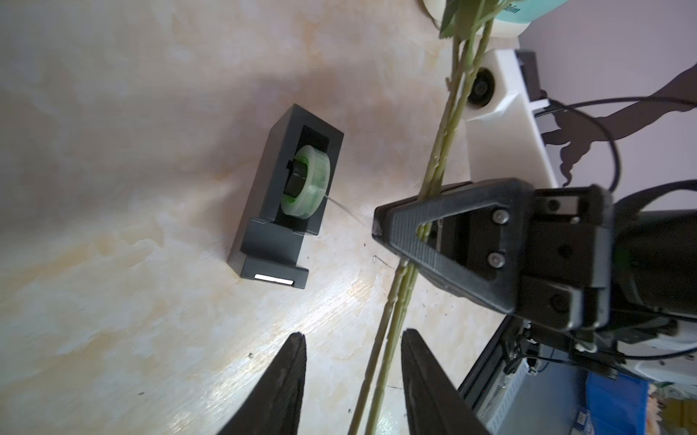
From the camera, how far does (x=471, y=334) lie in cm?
37.7

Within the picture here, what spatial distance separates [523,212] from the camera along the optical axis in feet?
0.409

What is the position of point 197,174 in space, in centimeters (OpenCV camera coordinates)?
(-11.3, -2.4, 18.0)

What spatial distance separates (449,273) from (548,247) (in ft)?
0.184

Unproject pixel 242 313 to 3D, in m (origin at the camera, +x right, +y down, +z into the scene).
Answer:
(-0.086, 0.078, 0.194)

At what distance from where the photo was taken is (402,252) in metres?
0.104

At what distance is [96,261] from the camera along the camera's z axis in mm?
148

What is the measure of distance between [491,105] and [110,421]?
29.8 centimetres

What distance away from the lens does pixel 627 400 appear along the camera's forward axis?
575 millimetres

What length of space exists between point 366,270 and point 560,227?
0.584ft

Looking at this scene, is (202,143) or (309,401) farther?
(309,401)

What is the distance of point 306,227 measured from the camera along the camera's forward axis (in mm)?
169

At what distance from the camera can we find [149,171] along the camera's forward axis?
16.4 centimetres

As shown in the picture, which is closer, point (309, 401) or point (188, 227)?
point (188, 227)

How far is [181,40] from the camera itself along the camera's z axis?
0.177m

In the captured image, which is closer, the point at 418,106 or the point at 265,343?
the point at 265,343

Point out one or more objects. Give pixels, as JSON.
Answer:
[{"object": "bouquets", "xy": [439, 166]}]

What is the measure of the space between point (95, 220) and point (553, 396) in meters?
0.827
